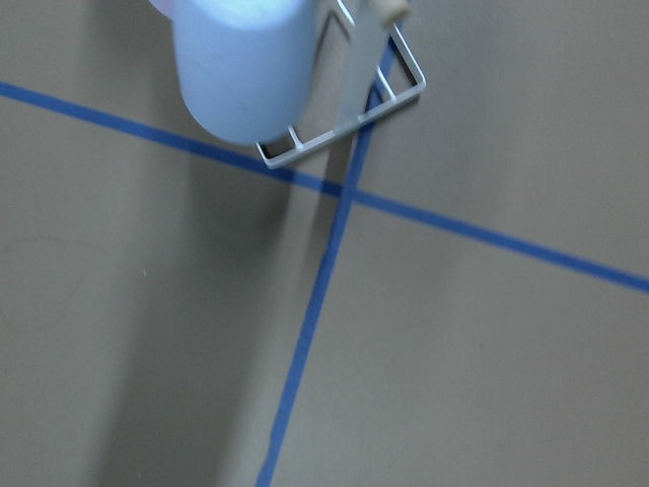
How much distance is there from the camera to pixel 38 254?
34.1cm

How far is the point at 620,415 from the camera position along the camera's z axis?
35.3 centimetres

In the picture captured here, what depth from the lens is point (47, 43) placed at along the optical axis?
348 millimetres

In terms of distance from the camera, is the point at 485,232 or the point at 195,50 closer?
the point at 195,50

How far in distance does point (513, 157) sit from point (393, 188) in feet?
0.32

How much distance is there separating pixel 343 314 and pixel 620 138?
256 millimetres

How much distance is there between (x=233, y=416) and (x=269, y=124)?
0.692 ft

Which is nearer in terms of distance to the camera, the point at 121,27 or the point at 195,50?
the point at 195,50

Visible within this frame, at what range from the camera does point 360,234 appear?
0.35 meters

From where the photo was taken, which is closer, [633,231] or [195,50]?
[195,50]

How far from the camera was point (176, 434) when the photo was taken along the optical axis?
33.9 centimetres

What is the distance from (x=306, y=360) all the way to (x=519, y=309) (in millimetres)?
165

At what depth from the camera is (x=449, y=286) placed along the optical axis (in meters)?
0.35

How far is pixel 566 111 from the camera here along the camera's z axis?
1.192ft

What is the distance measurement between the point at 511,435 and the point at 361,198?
0.689ft

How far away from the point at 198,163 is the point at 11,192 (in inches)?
5.40

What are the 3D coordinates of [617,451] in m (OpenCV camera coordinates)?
(0.221, 0.159, 0.352)

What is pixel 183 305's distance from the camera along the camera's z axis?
1.127 ft

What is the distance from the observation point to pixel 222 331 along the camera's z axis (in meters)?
0.34

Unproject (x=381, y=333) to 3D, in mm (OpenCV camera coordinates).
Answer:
(43, 68, 349)

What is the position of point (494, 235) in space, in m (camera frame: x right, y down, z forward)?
(0.129, -0.005, 0.356)
